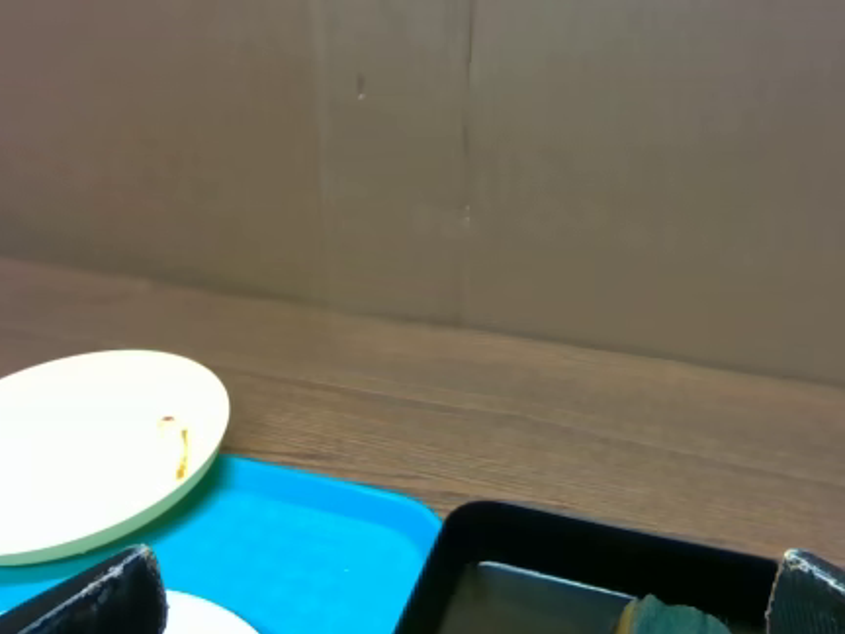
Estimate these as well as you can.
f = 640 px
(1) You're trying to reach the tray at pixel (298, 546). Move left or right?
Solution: left
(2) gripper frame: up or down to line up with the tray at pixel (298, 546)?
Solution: down
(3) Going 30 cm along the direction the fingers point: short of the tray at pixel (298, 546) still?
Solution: no
